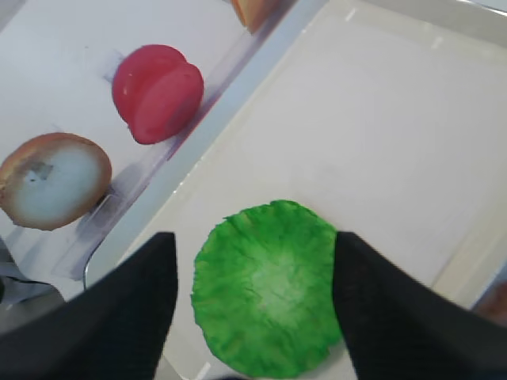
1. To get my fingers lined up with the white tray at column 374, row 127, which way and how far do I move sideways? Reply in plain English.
From here, 96 mm to the right.
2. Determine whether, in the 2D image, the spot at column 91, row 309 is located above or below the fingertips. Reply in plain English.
In the 2D image, the spot at column 91, row 309 is below the fingertips.
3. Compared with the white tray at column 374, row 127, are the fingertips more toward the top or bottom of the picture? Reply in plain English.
The fingertips are nearer the bottom of the picture than the white tray at column 374, row 127.
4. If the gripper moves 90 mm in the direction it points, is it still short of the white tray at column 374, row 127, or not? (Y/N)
Y
